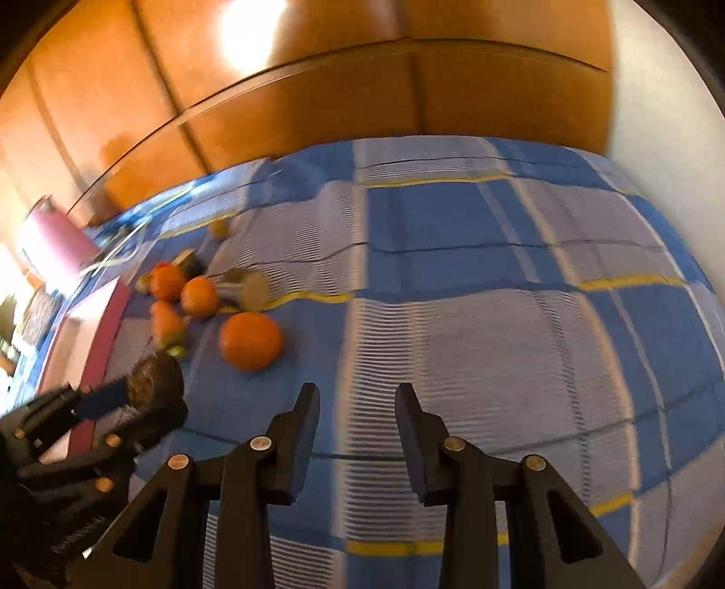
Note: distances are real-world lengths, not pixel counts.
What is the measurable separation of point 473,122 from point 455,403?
1.381ft

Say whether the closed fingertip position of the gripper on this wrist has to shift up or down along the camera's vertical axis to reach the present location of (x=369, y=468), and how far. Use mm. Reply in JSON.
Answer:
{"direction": "down", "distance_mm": 39}

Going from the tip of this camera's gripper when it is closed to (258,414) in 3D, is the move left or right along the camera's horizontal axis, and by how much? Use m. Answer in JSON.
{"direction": "left", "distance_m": 0.061}

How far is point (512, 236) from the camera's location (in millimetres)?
202

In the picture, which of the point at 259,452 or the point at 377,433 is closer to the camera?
the point at 259,452

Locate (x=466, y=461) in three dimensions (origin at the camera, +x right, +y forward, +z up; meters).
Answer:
(0.031, 0.066, -0.041)

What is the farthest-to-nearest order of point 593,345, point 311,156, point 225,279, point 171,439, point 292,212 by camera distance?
1. point 311,156
2. point 292,212
3. point 225,279
4. point 171,439
5. point 593,345

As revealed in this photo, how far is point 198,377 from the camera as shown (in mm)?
184

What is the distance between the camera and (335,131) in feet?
1.207

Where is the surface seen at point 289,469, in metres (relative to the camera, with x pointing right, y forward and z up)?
(-0.020, 0.071, -0.045)

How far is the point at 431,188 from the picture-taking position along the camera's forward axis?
259 millimetres

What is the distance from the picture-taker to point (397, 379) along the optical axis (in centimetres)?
15.2

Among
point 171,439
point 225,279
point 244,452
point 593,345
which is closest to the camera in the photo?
point 244,452

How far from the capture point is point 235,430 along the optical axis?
15.2cm

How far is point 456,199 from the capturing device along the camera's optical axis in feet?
0.798

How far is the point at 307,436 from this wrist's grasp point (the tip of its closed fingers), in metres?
0.041

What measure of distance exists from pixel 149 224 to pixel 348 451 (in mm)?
538

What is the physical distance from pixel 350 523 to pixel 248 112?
0.513m

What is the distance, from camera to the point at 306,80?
29.8 centimetres

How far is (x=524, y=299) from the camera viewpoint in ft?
0.541

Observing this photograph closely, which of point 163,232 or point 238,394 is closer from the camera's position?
point 238,394

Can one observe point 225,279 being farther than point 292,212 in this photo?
No

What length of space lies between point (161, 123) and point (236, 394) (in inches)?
19.97

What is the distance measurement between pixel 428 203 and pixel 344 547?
10.78 inches

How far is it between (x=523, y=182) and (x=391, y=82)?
24.1 cm

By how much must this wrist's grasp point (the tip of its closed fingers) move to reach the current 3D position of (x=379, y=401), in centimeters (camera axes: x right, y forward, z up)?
(1.1, 1.5, -0.9)

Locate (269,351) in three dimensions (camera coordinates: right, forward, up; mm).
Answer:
(-53, 164, -22)
